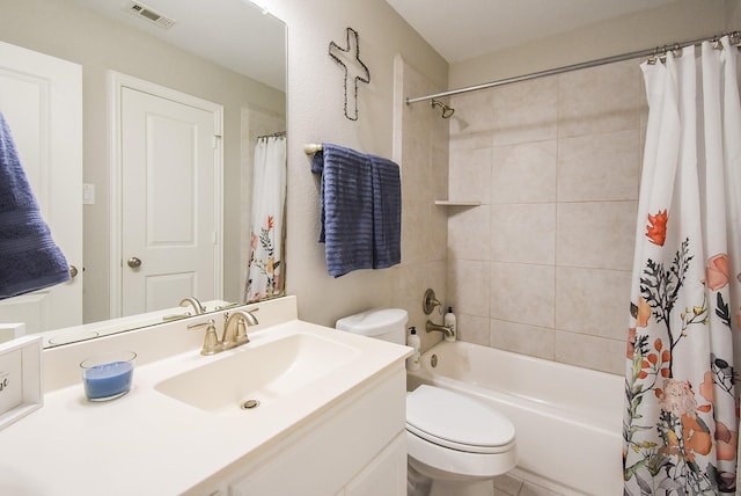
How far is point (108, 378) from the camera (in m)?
0.72
